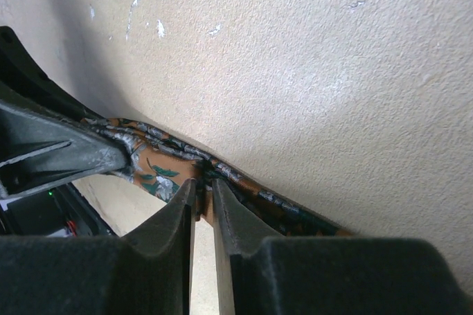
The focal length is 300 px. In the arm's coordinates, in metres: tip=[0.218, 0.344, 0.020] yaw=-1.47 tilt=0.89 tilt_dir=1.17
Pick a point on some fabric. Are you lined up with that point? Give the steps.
Fabric: pixel (168, 162)
Going straight down, the gripper lands at: (206, 183)
Offset right in the picture ≈ -0.023 m
Offset up in the picture ≈ 0.004 m
Picture right, in the arm's axes = (cos(yaw), sin(yaw)) = (cos(-1.47), sin(-1.47)) = (0.101, -0.995)
Picture up, in the arm's axes = (-sin(yaw), cos(yaw)) = (0.995, 0.101)
Move = offset right * picture right + offset up * picture up = -0.023 * (0.101, -0.995) + 0.004 * (0.995, 0.101) = (0.002, 0.023) m
New position = tip + move = (0.218, 0.344) + (0.002, 0.023) = (0.220, 0.367) m
Length of the move = sqrt(0.002^2 + 0.023^2) = 0.023 m
Lined up (within 0.02 m)? 0.023 >= 0.02, so no
